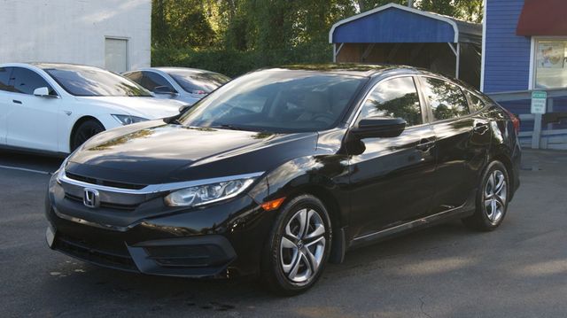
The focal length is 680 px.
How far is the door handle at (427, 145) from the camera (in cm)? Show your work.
Edge pixels: (416, 145), (435, 145)
Physical span ≈ 13.9 cm
Apparent span = 435 - 416 = 19 px
Distance = focal length * physical span / apparent span = 680 * 13.9 / 19 = 497.5 cm
